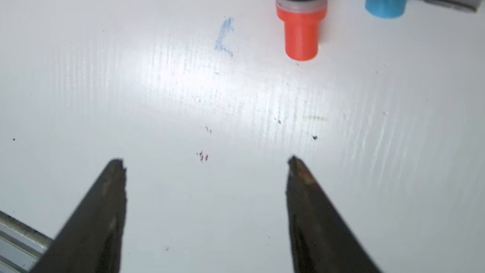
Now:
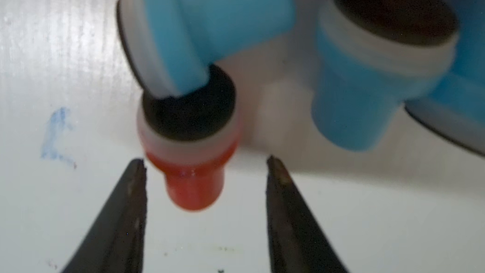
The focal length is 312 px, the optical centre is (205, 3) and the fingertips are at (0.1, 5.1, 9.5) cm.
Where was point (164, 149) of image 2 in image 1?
[288, 6]
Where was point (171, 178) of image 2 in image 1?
[291, 27]
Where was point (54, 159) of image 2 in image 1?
[221, 51]
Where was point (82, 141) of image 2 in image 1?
[238, 39]
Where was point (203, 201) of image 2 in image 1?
[305, 52]
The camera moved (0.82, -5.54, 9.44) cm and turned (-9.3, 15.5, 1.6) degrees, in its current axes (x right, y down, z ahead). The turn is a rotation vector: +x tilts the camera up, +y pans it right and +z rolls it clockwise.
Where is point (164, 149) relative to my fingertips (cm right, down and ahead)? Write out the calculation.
Match in image 1: (288, 6)
Lens distortion: small
Without the rotation = (288, 6) rotated by (9.3, -15.5, -1.6) degrees = (201, -46)
Disparity in y = -46 - 149 = -195 px
Pixels from centre = -46 - 3 = -49 px
Depth = (focal length * move down - pixels from centre * move ahead) / disparity = (312 * (-5.54) - (-49) * 9.44) / (-195) = (-1728.48 - (-462.56)) / (-195) = -1265.92 / (-195) = 6.5 cm
Right of the camera: about -0.9 cm
Down from the camera: about 2.8 cm
From the fingertips = (right, down, depth) - fingertips = (-0.9, 2.8, 6.5) - (0.1, 5.1, 9.5) = (-1.0, -2.3, -3.0) cm
Is that point where the fingertips would close? no
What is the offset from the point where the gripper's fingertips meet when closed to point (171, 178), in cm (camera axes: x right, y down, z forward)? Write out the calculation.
Match in image 1: (291, 27)
Lens distortion: small
Without the rotation = (291, 27) rotated by (9.3, -15.5, -1.6) degrees = (204, -25)
Disparity in y = -25 - 178 = -203 px
Pixels from centre = -25 - 3 = -28 px
Depth = (focal length * move down - pixels from centre * move ahead) / disparity = (312 * (-5.54) - (-28) * 9.44) / (-203) = (-1728.48 - (-264.32)) / (-203) = -1464.16 / (-203) = 7.2 cm
Right of the camera: about -0.8 cm
Down from the camera: about 3.8 cm
From the fingertips = (right, down, depth) - fingertips = (-0.8, 3.8, 7.2) - (0.1, 5.1, 9.5) = (-0.9, -1.3, -2.3) cm
Is that point where the fingertips would close? no
